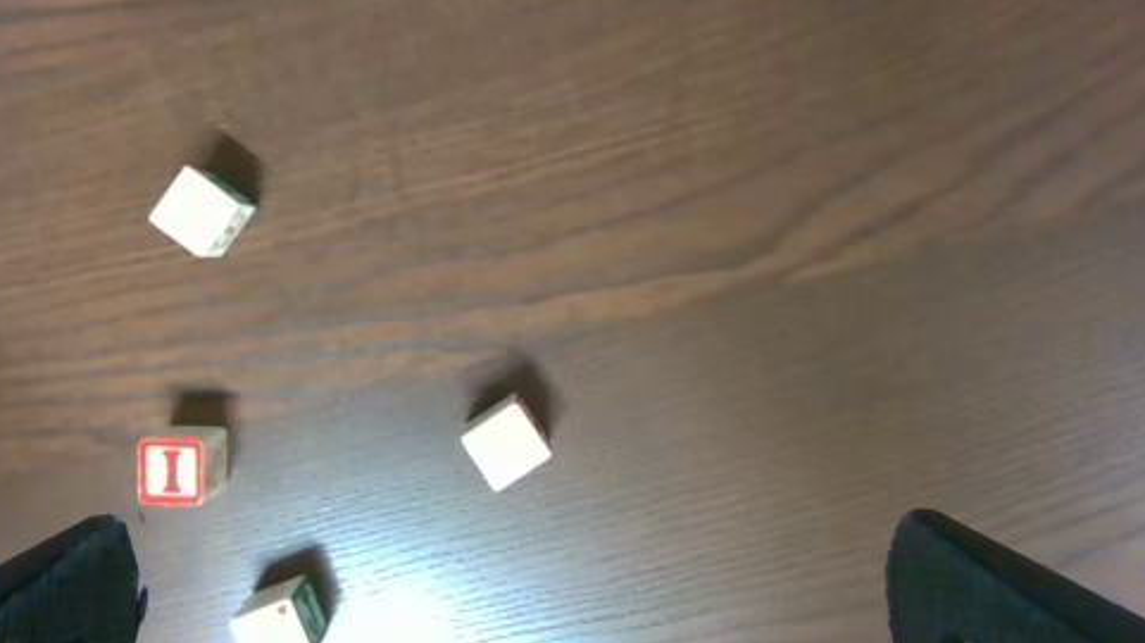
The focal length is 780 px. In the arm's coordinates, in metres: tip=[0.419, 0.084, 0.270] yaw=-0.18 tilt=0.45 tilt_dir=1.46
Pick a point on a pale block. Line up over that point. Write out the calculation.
Pale block: pixel (503, 437)
Spot straight below the gripper: (523, 372)
Error right in the picture ≈ -0.008 m
Error up in the picture ≈ -0.026 m
Picture right, in the arm's axes = (cos(yaw), sin(yaw)) = (cos(-0.18), sin(-0.18)) = (0.984, -0.179)
Picture up, in the arm's axes = (-sin(yaw), cos(yaw)) = (0.179, 0.984)
Move = error right × picture right + error up × picture up = -0.008 × (0.984, -0.179) + (-0.026) × (0.179, 0.984) = (-0.013, -0.024) m
New position = tip + move = (0.419, 0.084) + (-0.013, -0.024) = (0.406, 0.060) m
Distance to move = √((-0.013)² + (-0.024)²) = 0.027 m
Lined up before the move (within 0.02 m)? 0.027 ≥ 0.02, so no
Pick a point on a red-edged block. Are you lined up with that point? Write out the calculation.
Red-edged block: pixel (170, 458)
Spot straight below the gripper: (523, 372)
Error right in the picture ≈ -0.159 m
Error up in the picture ≈ -0.038 m
Picture right, in the arm's axes = (cos(yaw), sin(yaw)) = (cos(-0.18), sin(-0.18)) = (0.984, -0.179)
Picture up, in the arm's axes = (-sin(yaw), cos(yaw)) = (0.179, 0.984)
Move = error right × picture right + error up × picture up = -0.159 × (0.984, -0.179) + (-0.038) × (0.179, 0.984) = (-0.163, -0.009) m
New position = tip + move = (0.419, 0.084) + (-0.163, -0.009) = (0.256, 0.075) m
Distance to move = √((-0.163)² + (-0.009)²) = 0.163 m
Lined up (within 0.02 m)? 0.163 ≥ 0.02, so no
